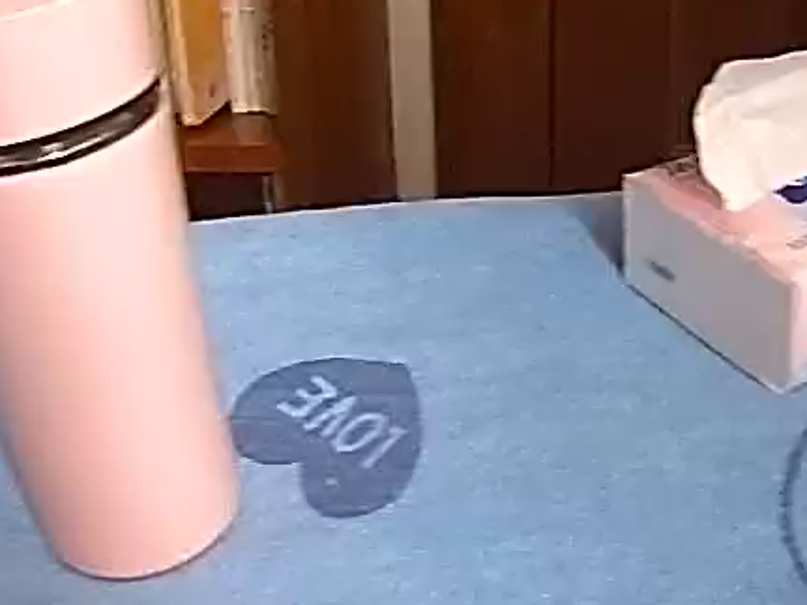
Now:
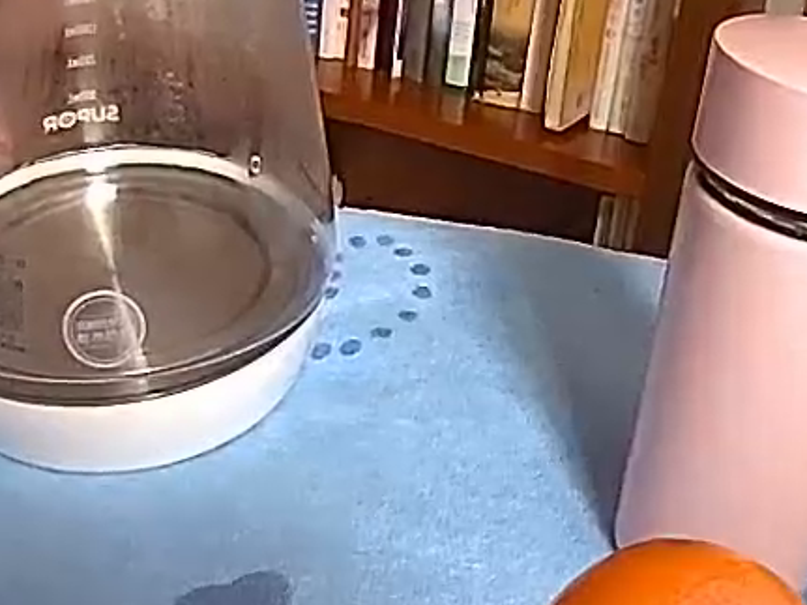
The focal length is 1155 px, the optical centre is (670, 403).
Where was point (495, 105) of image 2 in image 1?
hidden
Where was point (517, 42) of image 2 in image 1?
hidden
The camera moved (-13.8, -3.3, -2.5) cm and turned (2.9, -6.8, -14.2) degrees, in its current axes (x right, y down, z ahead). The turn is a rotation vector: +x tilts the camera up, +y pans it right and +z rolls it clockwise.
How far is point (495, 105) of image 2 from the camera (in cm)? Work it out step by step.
Match in image 1: hidden, so can't triangulate
Depth ≈ 108.4 cm
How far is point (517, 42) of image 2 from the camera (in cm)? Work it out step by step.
Match in image 1: hidden, so can't triangulate
Depth ≈ 104.5 cm
